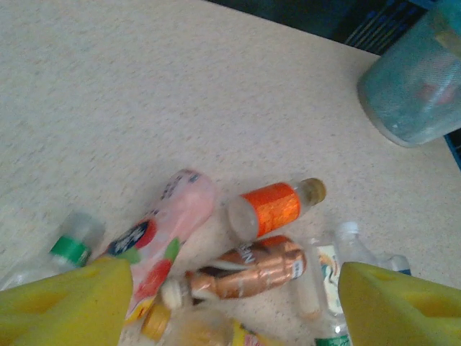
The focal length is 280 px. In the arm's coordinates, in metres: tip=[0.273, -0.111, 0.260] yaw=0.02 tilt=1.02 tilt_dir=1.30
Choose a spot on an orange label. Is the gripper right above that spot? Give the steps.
Orange label: pixel (272, 209)
Where the gripper would land: (142, 302)
Error right in the picture ≈ 0.135 m
Error up in the picture ≈ 0.105 m
Picture right, in the arm's axes = (cos(yaw), sin(yaw)) = (cos(0.02), sin(0.02)) = (1.000, 0.020)
Picture up, in the arm's axes = (-sin(yaw), cos(yaw)) = (-0.020, 1.000)
Move = error right × picture right + error up × picture up = 0.135 × (1.000, 0.020) + 0.105 × (-0.020, 1.000) = (0.133, 0.108) m
New position = tip + move = (0.273, -0.111) + (0.133, 0.108) = (0.406, -0.003) m
Length of the move = √(0.133² + 0.108²) = 0.171 m
Lined up (within 0.02 m)? 0.171 ≥ 0.02, so no
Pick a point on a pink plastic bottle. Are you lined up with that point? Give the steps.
Pink plastic bottle: pixel (176, 220)
Where the gripper would land: (142, 302)
Error right in the picture ≈ 0.022 m
Error up in the picture ≈ 0.078 m
Picture right, in the arm's axes = (cos(yaw), sin(yaw)) = (cos(0.02), sin(0.02)) = (1.000, 0.020)
Picture up, in the arm's axes = (-sin(yaw), cos(yaw)) = (-0.020, 1.000)
Move = error right × picture right + error up × picture up = 0.022 × (1.000, 0.020) + 0.078 × (-0.020, 1.000) = (0.020, 0.078) m
New position = tip + move = (0.273, -0.111) + (0.020, 0.078) = (0.293, -0.033) m
Length of the move = √(0.020² + 0.078²) = 0.081 m
Lined up (within 0.02 m)? 0.081 ≥ 0.02, so no
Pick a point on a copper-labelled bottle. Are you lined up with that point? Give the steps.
Copper-labelled bottle: pixel (252, 268)
Where the gripper would land: (142, 302)
Error right in the picture ≈ 0.111 m
Error up in the picture ≈ 0.037 m
Picture right, in the arm's axes = (cos(yaw), sin(yaw)) = (cos(0.02), sin(0.02)) = (1.000, 0.020)
Picture up, in the arm's axes = (-sin(yaw), cos(yaw)) = (-0.020, 1.000)
Move = error right × picture right + error up × picture up = 0.111 × (1.000, 0.020) + 0.037 × (-0.020, 1.000) = (0.110, 0.039) m
New position = tip + move = (0.273, -0.111) + (0.110, 0.039) = (0.383, -0.072) m
Length of the move = √(0.110² + 0.039²) = 0.117 m
Lined up (within 0.02 m)? 0.117 ≥ 0.02, so no
